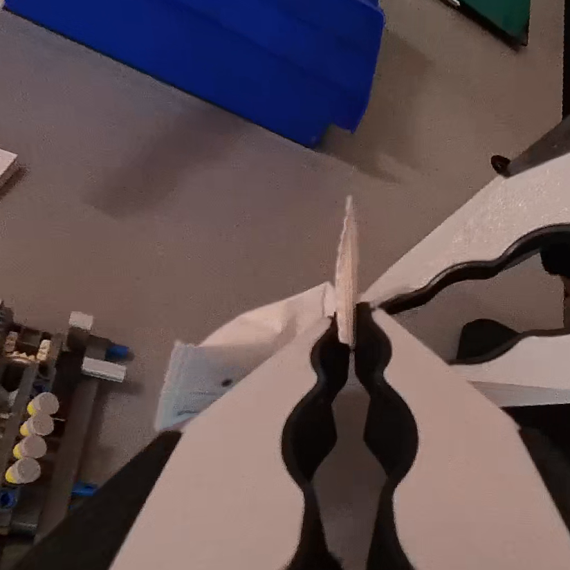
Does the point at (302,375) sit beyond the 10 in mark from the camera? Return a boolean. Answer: False
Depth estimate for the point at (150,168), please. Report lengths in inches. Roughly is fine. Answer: It's about 13 in away.
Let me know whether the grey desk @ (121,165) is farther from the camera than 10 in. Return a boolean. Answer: True
